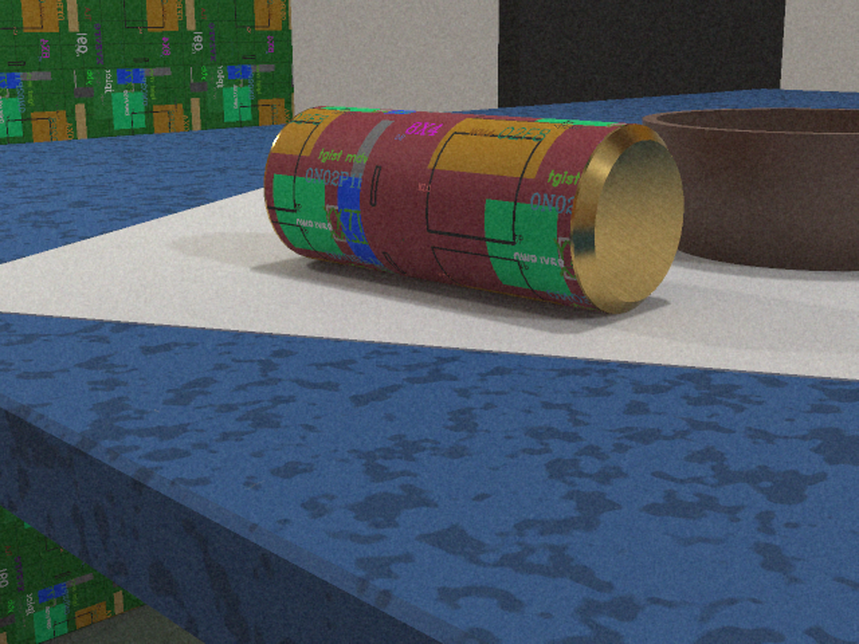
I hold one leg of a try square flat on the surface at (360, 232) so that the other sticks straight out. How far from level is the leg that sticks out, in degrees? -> 21°
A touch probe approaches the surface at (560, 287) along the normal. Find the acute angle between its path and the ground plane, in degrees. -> 41°
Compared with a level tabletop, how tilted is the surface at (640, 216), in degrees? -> 90°
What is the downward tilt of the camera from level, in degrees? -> 14°
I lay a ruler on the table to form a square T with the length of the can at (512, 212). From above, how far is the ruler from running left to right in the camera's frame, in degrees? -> 47°
